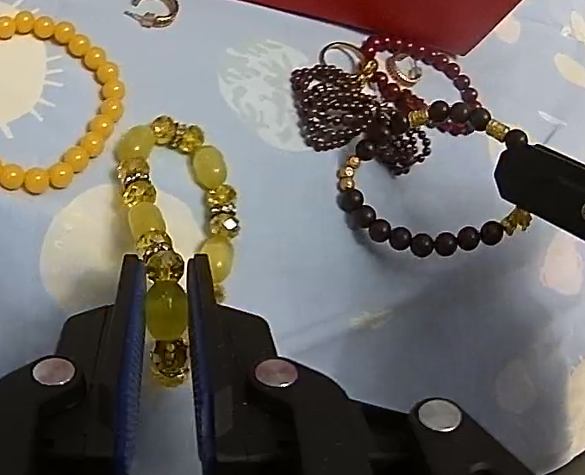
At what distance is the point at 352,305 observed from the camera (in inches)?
7.03

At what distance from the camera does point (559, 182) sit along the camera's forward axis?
0.140 meters

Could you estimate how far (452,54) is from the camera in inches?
10.27

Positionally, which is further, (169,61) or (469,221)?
(469,221)

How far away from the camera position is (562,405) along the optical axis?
215 mm

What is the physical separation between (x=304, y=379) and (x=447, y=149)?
0.177 metres

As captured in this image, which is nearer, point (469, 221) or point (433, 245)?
point (433, 245)

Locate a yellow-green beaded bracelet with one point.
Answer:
(177, 210)

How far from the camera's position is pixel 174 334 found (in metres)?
0.120

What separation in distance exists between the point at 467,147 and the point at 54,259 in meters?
0.187

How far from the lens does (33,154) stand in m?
0.142

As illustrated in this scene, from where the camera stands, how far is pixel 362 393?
16.9cm

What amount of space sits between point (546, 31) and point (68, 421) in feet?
1.288

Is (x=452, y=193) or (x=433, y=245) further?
(x=452, y=193)

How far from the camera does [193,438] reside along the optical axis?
138 millimetres

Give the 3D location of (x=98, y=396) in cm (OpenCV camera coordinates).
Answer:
(-2.7, 2.5, 7.4)

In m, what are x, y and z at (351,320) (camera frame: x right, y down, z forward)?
(0.020, 0.028, 0.176)

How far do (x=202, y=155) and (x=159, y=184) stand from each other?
0.056ft
